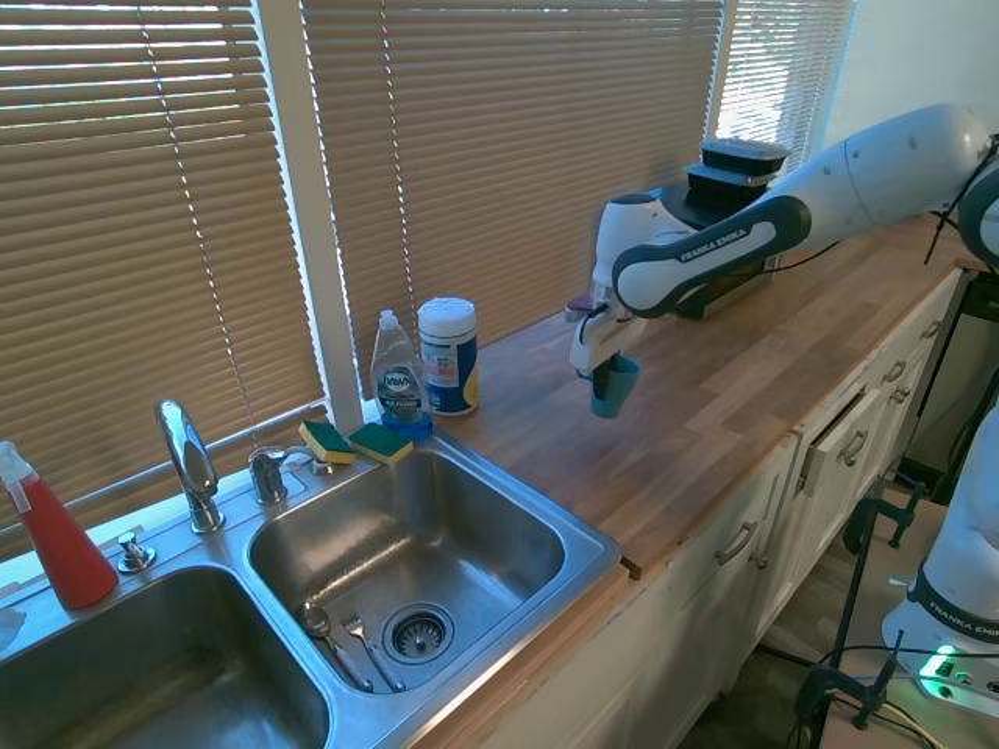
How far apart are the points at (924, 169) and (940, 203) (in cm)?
5.5
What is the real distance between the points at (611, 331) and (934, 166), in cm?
46.4
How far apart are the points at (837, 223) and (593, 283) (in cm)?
35.2
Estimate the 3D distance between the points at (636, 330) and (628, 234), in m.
0.21
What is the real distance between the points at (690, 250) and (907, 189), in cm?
22.7
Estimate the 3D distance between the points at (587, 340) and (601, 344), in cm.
3.7
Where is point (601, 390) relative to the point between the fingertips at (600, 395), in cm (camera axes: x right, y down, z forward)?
0.0, -0.9, -1.9
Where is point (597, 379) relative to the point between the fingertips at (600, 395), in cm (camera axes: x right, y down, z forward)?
-1.0, -2.7, -2.7
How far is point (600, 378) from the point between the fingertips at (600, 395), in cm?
4.5
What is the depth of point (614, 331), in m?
1.00
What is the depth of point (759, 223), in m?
0.72
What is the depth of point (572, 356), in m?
0.97
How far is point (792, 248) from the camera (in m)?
0.73
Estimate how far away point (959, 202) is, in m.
0.66
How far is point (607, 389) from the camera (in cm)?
108.1
